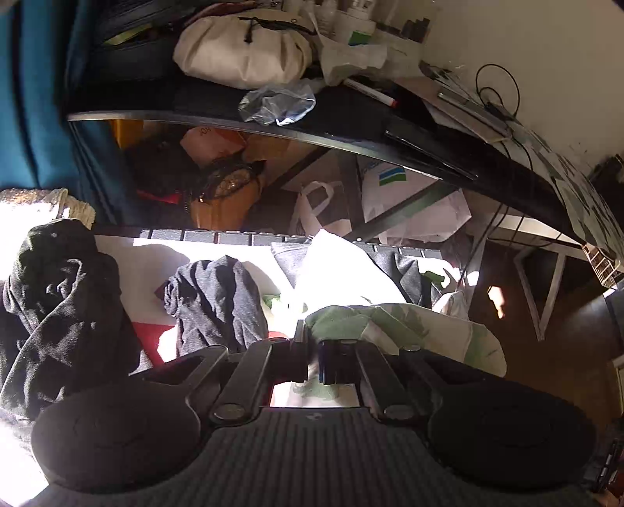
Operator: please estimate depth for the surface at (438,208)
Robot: 31.8 in.
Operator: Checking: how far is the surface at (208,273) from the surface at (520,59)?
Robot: 44.2 in.
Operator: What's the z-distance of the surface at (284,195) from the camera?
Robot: 41.0 in.
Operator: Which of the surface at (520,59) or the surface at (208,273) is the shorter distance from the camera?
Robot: The surface at (208,273).
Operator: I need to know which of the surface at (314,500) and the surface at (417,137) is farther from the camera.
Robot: The surface at (417,137).
